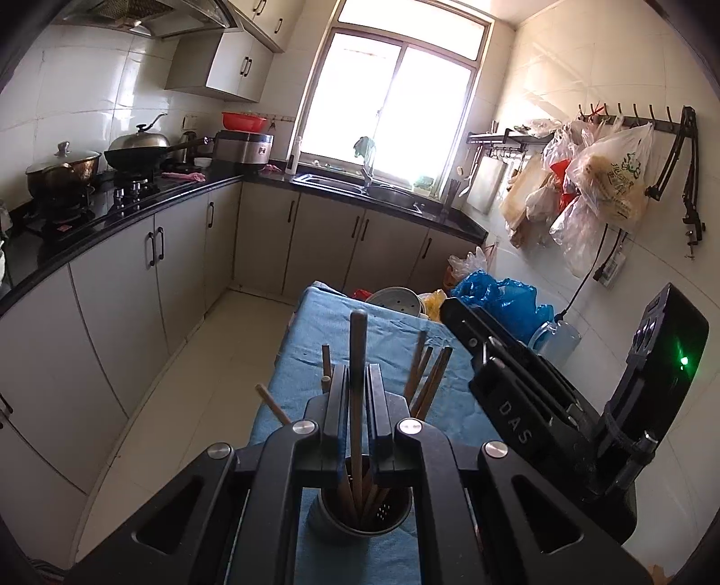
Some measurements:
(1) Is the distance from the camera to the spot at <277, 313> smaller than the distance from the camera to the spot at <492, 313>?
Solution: nope
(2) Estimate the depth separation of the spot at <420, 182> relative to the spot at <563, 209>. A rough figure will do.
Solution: Measured from the camera, the spot at <420, 182> sits behind the spot at <563, 209> by 1141 mm.
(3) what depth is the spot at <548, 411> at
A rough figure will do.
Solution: The camera sees the spot at <548, 411> at a depth of 88 mm.
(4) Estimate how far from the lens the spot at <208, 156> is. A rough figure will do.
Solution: From where the picture was taken, the spot at <208, 156> is about 1323 mm away.
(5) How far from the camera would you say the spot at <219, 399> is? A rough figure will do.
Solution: From the lens, the spot at <219, 399> is about 1030 mm away.
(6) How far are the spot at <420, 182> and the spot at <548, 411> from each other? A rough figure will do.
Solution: The spot at <548, 411> lies at a distance from the spot at <420, 182> of about 2036 mm.
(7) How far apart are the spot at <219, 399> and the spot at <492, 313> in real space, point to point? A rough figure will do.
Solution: A straight line from the spot at <219, 399> to the spot at <492, 313> would be 1128 mm long.
